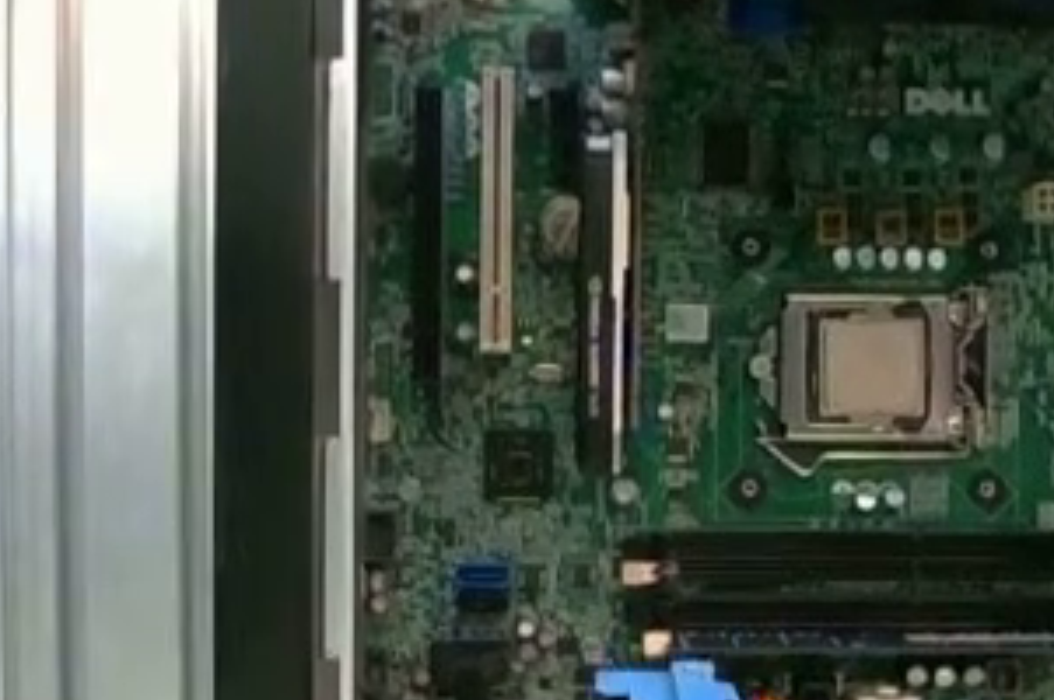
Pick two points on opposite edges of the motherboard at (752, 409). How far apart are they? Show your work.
Physical span ~ 19.9 cm
Edges: (746, 682), (762, 35)
Span in pixels = sqrt((762 - 746)**2 + (682 - 35)**2) = 647 px
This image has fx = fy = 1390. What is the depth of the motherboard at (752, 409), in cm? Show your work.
Distance = focal length * physical span / span in pixels = 1390 * 19.9 / 647 = 42.8 cm
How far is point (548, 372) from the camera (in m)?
0.424
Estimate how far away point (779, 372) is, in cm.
42.7
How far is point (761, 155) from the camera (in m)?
0.430
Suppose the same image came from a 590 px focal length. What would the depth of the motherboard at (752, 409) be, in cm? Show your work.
Distance = focal length * physical span / span in pixels = 590 * 19.9 / 647 = 18.1 cm
